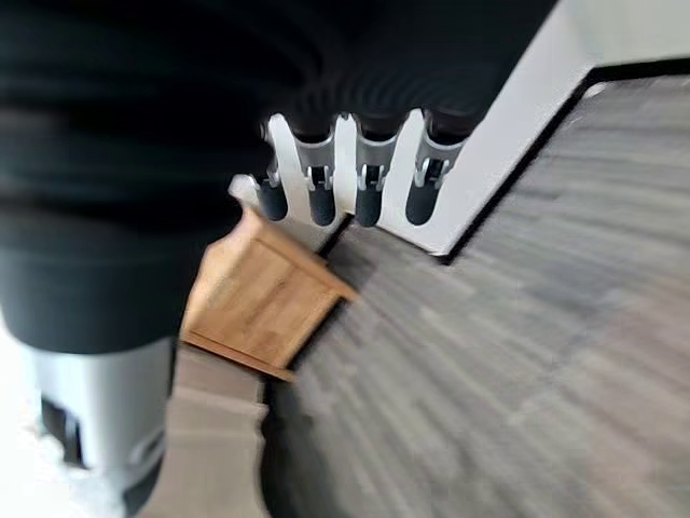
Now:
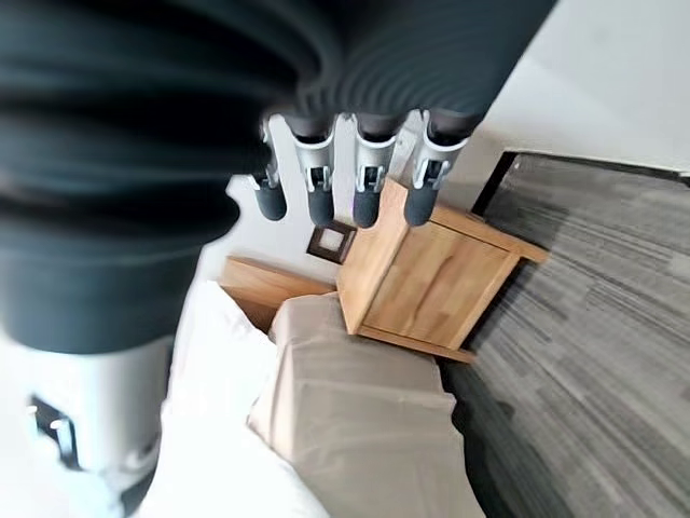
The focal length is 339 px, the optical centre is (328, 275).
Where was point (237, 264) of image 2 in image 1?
hidden
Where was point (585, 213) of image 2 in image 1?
[384, 269]
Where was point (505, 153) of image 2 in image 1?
[346, 215]
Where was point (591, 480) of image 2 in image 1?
[352, 476]
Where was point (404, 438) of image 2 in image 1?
[202, 436]
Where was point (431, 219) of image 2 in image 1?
[270, 247]
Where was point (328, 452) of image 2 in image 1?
hidden
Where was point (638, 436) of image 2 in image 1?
[386, 436]
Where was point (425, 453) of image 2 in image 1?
[218, 450]
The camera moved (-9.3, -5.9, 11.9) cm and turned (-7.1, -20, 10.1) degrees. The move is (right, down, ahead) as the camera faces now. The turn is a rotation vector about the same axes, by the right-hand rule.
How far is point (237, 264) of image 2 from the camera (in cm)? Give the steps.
Match in image 1: hidden, so can't triangulate
Estimated depth ≈ 97.0 cm
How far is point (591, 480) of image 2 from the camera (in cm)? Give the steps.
Match in image 1: (352, 476)
Lens distortion: small
Corrected for the turn = (352, 476) rotated by (7.1, 20, -10.1) degrees = (507, 422)
Parallax in x = 507 - 591 = -84 px
Pixels from centre = 507 - 328 = 179 px
Depth = (focal length * move right - pixels from centre * move ahead) / parallax = (339 * (-9.3) - 179 * 11.9) / (-84) = (-3152.7 - 2130.1) / (-84) = -5282.8 / (-84) = 62.9 cm
